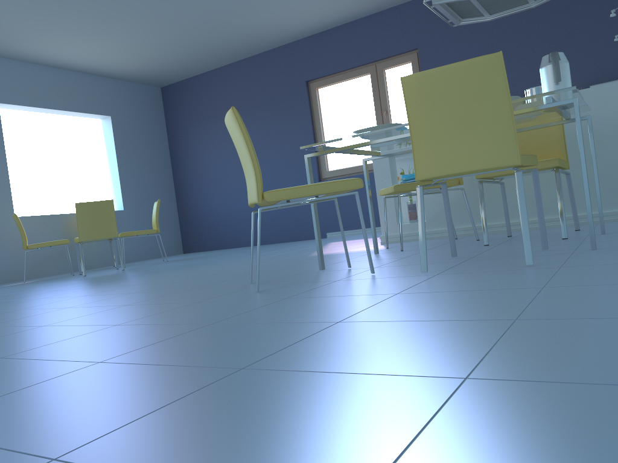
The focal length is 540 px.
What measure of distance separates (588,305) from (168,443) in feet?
2.76

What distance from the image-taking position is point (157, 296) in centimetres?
231

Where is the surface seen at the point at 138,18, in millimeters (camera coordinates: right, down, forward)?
(-1724, -2157, 5410)

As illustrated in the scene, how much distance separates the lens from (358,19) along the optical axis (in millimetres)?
6231

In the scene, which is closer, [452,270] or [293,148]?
[452,270]

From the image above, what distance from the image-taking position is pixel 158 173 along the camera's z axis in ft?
25.4

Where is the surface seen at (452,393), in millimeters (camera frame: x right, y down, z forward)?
(181, 204, 674)

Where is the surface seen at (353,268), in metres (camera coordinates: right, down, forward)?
(0.20, 0.17, 2.42)

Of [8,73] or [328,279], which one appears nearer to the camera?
[328,279]

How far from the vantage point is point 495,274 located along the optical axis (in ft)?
5.41

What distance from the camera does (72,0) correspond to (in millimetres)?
4850

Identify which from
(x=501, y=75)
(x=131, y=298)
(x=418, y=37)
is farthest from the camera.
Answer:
(x=418, y=37)

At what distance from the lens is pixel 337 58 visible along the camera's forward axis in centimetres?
641

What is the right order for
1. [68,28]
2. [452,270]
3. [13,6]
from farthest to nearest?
[68,28] → [13,6] → [452,270]

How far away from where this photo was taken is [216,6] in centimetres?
538

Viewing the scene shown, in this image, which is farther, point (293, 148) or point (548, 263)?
point (293, 148)

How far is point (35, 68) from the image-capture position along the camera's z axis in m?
6.30

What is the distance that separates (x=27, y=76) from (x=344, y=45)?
12.2 ft

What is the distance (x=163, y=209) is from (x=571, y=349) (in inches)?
292

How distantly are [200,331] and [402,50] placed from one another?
5.34m

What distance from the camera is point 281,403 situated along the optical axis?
0.72 metres

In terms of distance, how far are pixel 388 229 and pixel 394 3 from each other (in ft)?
10.6

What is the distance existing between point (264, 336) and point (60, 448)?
55 cm
